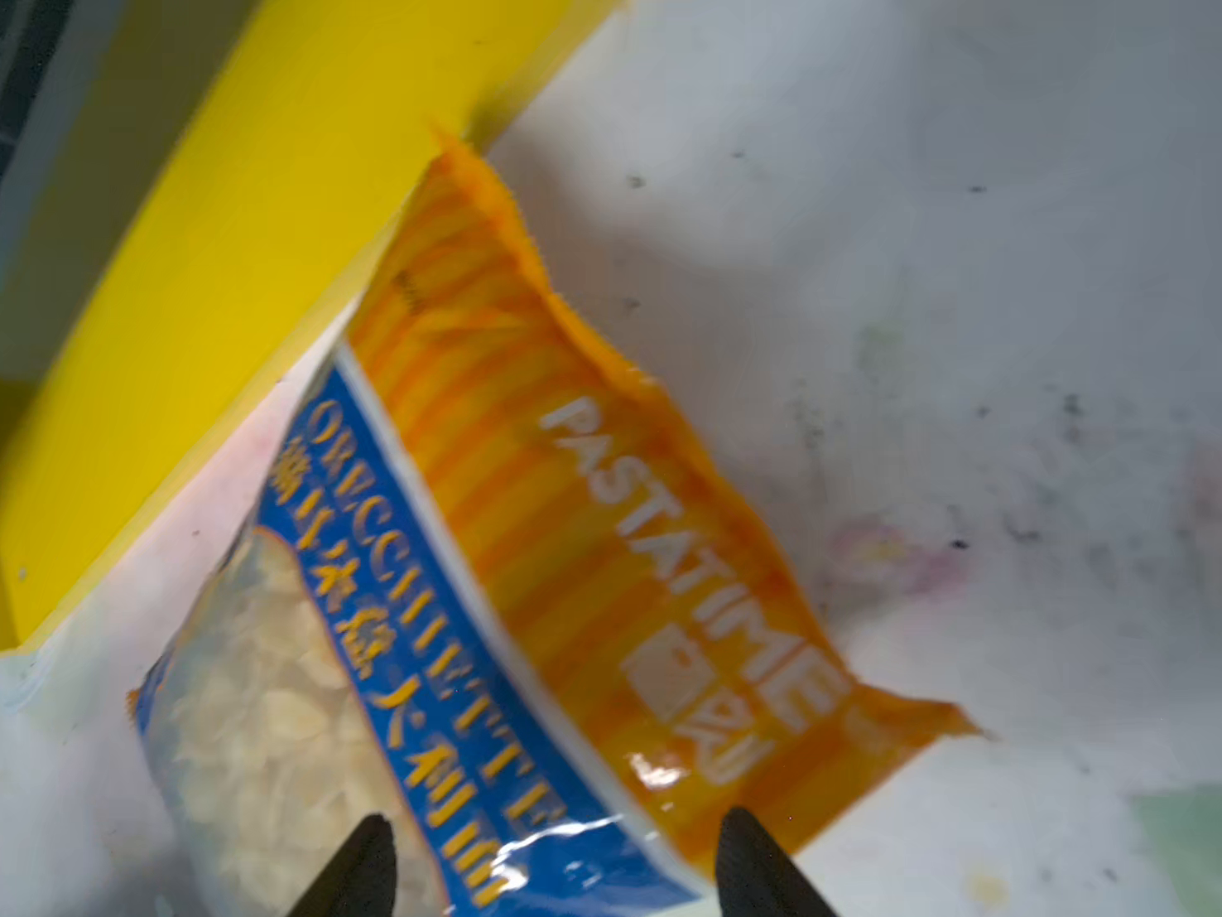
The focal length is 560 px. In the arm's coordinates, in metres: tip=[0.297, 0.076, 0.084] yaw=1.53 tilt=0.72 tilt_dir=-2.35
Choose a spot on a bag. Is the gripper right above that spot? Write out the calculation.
Bag: at (502, 639)
Going straight down, the gripper lands at: (581, 801)
Offset right in the picture ≈ -0.019 m
Offset up in the picture ≈ 0.026 m
Picture right, in the arm's axes = (cos(yaw), sin(yaw)) = (cos(1.53), sin(1.53)) = (0.041, 0.999)
Picture up, in the arm's axes = (-sin(yaw), cos(yaw)) = (-0.999, 0.041)
Move = offset right * picture right + offset up * picture up = -0.019 * (0.041, 0.999) + 0.026 * (-0.999, 0.041) = (-0.027, -0.018) m
New position = tip + move = (0.297, 0.076) + (-0.027, -0.018) = (0.270, 0.058) m
Length of the move = sqrt((-0.027)^2 + (-0.018)^2) = 0.032 m
Lined up (within 0.02 m)? 0.032 >= 0.02, so no
